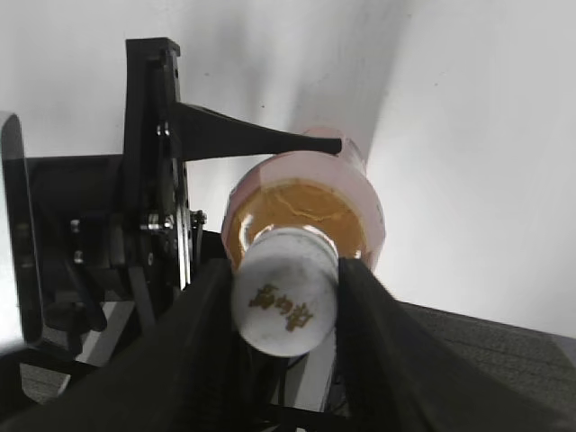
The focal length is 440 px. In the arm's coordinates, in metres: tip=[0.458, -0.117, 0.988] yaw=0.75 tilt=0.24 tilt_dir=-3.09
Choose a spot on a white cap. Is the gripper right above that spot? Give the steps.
White cap: pixel (286, 276)
Spot straight below the gripper: (285, 291)
Offset right in the picture ≈ 0.002 m
Offset up in the picture ≈ 0.008 m
Picture right, in the arm's axes = (cos(yaw), sin(yaw)) = (cos(0.75), sin(0.75)) = (0.732, 0.682)
Picture up, in the arm's axes = (-sin(yaw), cos(yaw)) = (-0.682, 0.732)
Move = offset right × picture right + offset up × picture up = 0.002 × (0.732, 0.682) + 0.008 × (-0.682, 0.732) = (-0.004, 0.007) m
New position = tip + move = (0.458, -0.117) + (-0.004, 0.007) = (0.454, -0.110) m
Distance to move = √((-0.004)² + 0.007²) = 0.008 m
Lined up (within 0.02 m)? 0.008 < 0.02, so yes
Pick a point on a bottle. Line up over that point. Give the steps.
Bottle: pixel (304, 211)
Spot straight below the gripper: (285, 291)
Offset right in the picture ≈ 0.002 m
Offset up in the picture ≈ 0.014 m
Picture right, in the arm's axes = (cos(yaw), sin(yaw)) = (cos(0.75), sin(0.75)) = (0.732, 0.682)
Picture up, in the arm's axes = (-sin(yaw), cos(yaw)) = (-0.682, 0.732)
Move = offset right × picture right + offset up × picture up = 0.002 × (0.732, 0.682) + 0.014 × (-0.682, 0.732) = (-0.008, 0.012) m
New position = tip + move = (0.458, -0.117) + (-0.008, 0.012) = (0.450, -0.105) m
Distance to move = √((-0.008)² + 0.012²) = 0.014 m
Lined up already (within 0.02 m)? 0.014 < 0.02, so yes
